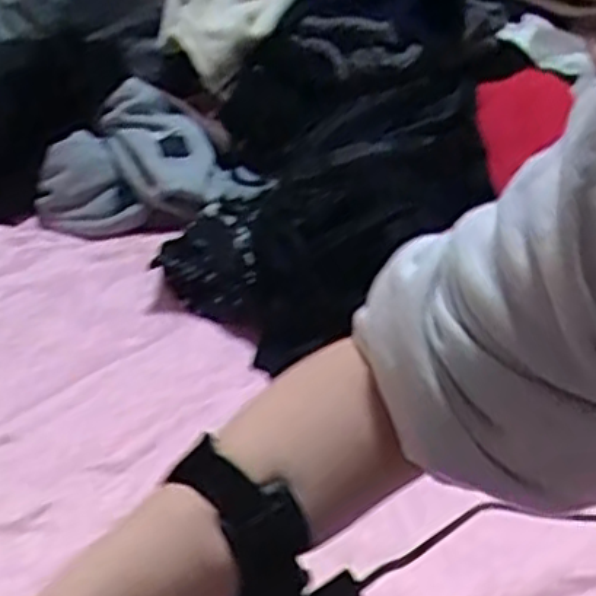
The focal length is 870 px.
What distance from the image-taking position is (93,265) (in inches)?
38.95

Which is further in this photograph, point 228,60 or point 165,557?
point 228,60

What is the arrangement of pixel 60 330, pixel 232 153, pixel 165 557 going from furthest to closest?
1. pixel 232 153
2. pixel 60 330
3. pixel 165 557

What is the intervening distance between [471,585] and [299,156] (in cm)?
61.3

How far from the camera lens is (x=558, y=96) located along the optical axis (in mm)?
1054

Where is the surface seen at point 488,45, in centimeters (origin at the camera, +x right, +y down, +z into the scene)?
(25.7, -34.0, 121.5)

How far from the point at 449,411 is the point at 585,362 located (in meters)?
0.055

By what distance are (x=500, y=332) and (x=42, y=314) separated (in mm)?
663

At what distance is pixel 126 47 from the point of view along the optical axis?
4.009 ft

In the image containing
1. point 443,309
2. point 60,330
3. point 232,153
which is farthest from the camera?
point 232,153

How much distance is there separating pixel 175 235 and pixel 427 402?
667mm

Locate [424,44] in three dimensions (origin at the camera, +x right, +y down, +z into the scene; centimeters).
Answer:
(16.0, -32.1, 113.6)

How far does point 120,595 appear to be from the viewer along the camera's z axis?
31.0 cm

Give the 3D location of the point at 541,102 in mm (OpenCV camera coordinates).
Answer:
(283, -227, 1049)

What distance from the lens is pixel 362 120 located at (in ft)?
3.513

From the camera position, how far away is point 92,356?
84.5 cm

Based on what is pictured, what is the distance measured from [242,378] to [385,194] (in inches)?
9.03

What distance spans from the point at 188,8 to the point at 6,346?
54.1cm

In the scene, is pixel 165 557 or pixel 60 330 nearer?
pixel 165 557

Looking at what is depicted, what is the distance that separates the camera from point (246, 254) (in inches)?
36.60

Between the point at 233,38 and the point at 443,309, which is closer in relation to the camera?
the point at 443,309

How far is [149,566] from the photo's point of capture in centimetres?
32.0

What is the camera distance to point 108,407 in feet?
2.562
